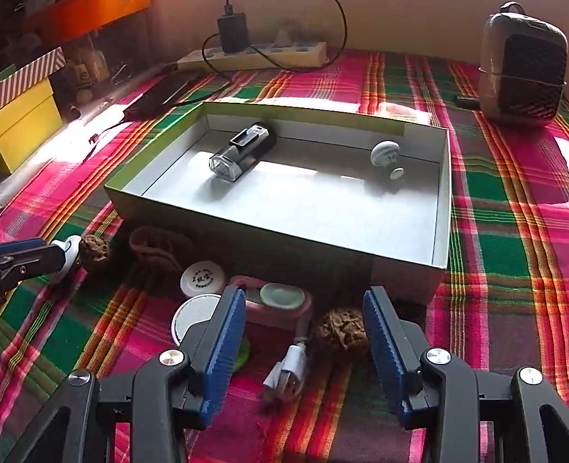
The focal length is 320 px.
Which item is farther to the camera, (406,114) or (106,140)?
(106,140)

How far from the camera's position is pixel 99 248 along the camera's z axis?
200 mm

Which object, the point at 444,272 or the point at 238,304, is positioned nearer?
the point at 238,304

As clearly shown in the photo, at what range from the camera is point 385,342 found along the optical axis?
8.6cm

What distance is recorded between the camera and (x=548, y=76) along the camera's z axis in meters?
0.238

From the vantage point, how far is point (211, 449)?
12.9 cm

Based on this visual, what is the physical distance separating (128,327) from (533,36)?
0.452m

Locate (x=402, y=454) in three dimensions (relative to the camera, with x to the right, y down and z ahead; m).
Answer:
(0.053, 0.105, 0.117)

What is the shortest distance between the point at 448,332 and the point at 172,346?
0.157m

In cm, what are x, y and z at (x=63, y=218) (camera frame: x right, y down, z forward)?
(-21.9, -1.0, 26.5)

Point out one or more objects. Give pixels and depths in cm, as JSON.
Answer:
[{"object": "pink case", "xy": [275, 301], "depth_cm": 16.2}, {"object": "black flashlight", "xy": [241, 154], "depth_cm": 26.0}, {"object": "white plug", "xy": [286, 372], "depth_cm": 13.9}]

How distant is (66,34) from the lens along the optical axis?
397mm

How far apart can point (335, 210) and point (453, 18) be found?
0.475 meters

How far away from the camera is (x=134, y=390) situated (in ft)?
0.214

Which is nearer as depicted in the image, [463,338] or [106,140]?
[463,338]

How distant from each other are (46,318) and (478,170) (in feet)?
1.236

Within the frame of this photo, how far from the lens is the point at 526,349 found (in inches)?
5.43

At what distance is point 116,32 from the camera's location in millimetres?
477
